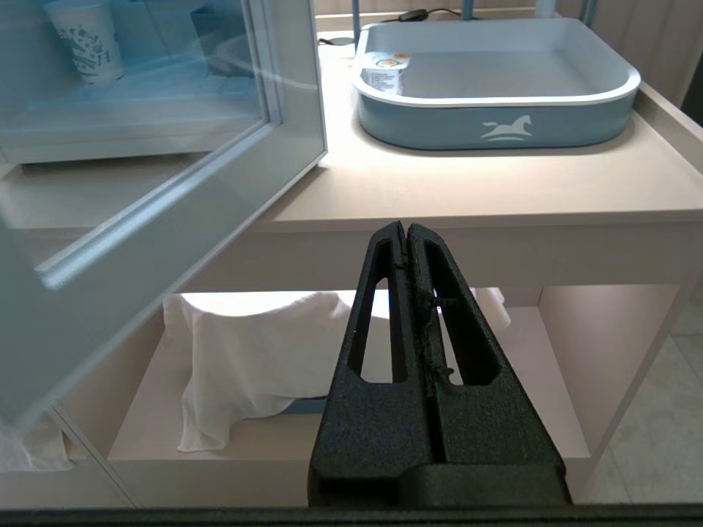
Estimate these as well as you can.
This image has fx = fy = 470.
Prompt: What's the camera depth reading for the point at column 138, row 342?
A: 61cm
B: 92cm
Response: B

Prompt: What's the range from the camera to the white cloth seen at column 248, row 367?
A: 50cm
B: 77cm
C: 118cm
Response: B

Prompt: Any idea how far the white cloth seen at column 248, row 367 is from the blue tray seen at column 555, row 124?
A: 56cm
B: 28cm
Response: A

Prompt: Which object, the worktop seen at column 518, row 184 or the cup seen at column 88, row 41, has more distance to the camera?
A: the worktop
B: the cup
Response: B

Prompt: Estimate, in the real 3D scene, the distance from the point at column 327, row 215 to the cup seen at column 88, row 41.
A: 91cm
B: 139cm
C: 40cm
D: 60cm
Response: C

